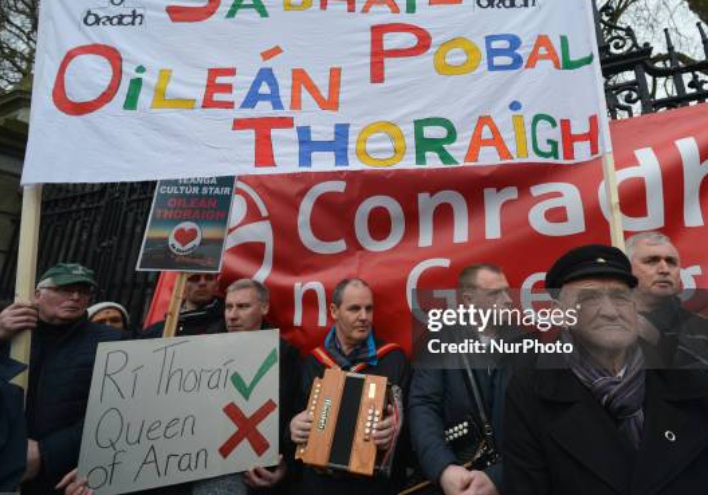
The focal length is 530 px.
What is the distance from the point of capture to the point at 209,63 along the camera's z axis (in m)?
2.57

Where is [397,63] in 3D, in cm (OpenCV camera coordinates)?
(21, -90, 256)

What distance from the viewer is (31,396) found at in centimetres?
224

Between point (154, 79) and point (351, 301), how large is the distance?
1.44m

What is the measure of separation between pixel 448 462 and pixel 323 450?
452mm

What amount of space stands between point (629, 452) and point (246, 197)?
102 inches

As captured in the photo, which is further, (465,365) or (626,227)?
(626,227)

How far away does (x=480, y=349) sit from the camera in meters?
2.03

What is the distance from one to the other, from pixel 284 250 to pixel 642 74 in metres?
2.43

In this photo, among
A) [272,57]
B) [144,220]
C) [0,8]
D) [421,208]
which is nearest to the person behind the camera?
[272,57]

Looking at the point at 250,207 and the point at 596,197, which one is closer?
the point at 596,197

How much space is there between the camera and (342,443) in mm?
1958

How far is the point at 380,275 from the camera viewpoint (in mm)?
3019

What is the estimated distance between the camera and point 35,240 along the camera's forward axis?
7.43 feet

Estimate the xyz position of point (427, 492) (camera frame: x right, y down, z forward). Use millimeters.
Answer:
(277, 932, 2043)

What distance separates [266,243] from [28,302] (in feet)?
4.67

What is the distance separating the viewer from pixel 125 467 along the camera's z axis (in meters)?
2.08

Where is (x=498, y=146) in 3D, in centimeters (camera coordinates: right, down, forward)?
(65, -45, 238)

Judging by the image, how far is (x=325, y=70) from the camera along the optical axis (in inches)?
101

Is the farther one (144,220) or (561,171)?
(144,220)

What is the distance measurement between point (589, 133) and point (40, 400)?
2649mm

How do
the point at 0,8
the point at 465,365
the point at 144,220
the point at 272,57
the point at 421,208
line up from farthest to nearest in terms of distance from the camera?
the point at 0,8, the point at 144,220, the point at 421,208, the point at 272,57, the point at 465,365

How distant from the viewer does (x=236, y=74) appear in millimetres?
2542
